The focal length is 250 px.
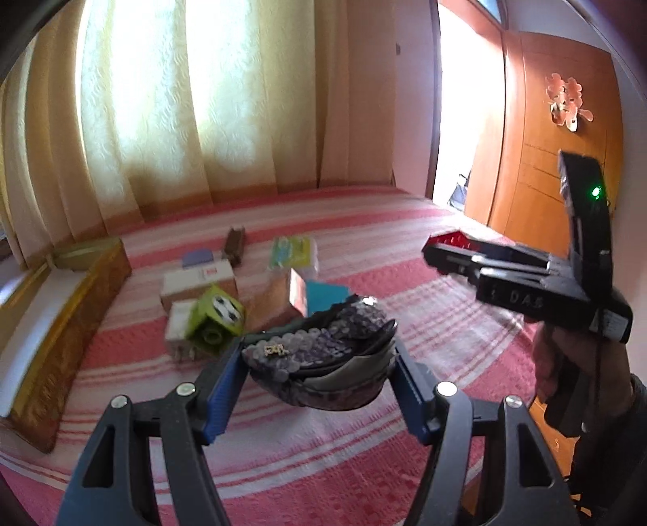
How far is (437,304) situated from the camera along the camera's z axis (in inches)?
9.65

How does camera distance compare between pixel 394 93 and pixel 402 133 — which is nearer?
pixel 394 93

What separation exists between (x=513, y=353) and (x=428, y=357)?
0.335ft

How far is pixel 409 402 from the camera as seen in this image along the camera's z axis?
0.08m

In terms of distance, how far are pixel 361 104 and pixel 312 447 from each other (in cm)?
63.3

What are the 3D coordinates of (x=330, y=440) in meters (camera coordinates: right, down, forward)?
(0.009, 0.104, 0.132)

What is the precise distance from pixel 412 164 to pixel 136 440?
867mm

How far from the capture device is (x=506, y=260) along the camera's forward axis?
15.9 cm

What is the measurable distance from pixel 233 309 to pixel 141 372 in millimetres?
105

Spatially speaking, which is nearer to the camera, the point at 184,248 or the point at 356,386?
the point at 356,386

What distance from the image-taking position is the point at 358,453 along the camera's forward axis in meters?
0.12

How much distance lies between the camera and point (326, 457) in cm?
12.2

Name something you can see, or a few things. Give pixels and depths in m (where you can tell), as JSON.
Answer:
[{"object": "red striped bed", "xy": [364, 465], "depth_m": 0.117}, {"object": "white carton", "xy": [198, 283], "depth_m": 0.224}, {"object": "wooden door", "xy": [537, 153]}, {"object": "grey sequined pouch", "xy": [323, 356], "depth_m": 0.089}, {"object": "copper box", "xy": [279, 302]}, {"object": "green football block", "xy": [216, 315], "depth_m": 0.158}]

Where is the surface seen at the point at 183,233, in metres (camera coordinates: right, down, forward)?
(-0.232, -0.076, 0.384)

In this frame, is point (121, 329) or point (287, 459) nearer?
point (287, 459)

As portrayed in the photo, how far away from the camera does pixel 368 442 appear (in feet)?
0.43

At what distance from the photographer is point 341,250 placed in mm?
335

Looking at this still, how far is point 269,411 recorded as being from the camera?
0.15 metres
